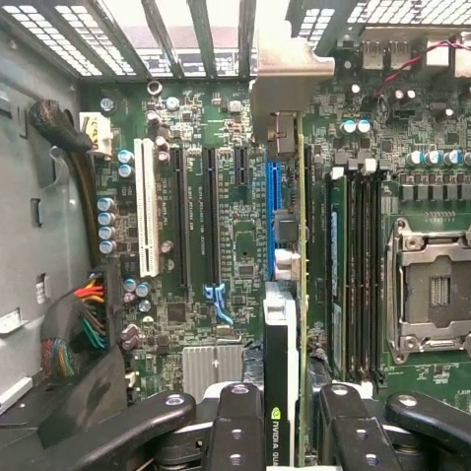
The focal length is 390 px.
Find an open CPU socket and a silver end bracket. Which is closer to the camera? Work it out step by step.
Open CPU socket: at (439, 297), depth ≈ 27.1 cm
Silver end bracket: at (289, 74), depth ≈ 12.0 cm
Comparison: 12.0 < 27.1
Answer: silver end bracket
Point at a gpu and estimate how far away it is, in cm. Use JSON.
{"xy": [281, 336], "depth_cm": 12.5}
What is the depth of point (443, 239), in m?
0.265
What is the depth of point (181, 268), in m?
0.256
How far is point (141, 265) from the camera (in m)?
0.243
